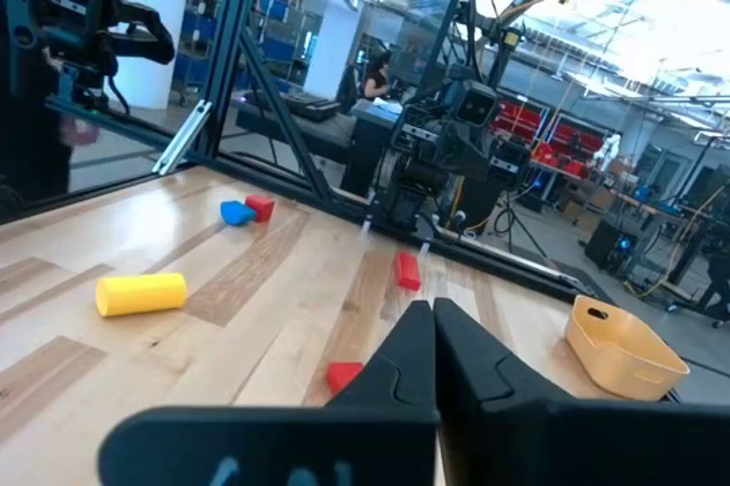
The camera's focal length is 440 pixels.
Assuming x increases rightward, does the orange bin located at (634,365) have a larger x-coordinate than the image's centre pixel?
Answer: yes
Measured horizontally, which side edge of the photo is a shorter distance from the yellow block located at (148,292): left or right?
Answer: left
